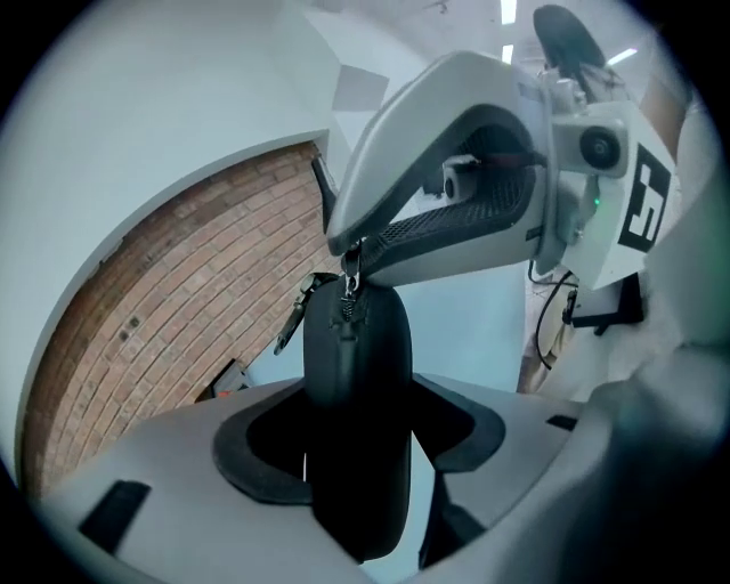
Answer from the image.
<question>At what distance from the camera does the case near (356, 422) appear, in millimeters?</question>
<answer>65</answer>
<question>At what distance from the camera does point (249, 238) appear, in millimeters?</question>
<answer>618</answer>
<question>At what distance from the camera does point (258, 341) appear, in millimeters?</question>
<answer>679</answer>
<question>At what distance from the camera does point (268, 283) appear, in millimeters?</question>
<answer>699</answer>
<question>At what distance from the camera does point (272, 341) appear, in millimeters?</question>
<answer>721</answer>
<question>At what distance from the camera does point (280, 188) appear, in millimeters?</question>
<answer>673</answer>
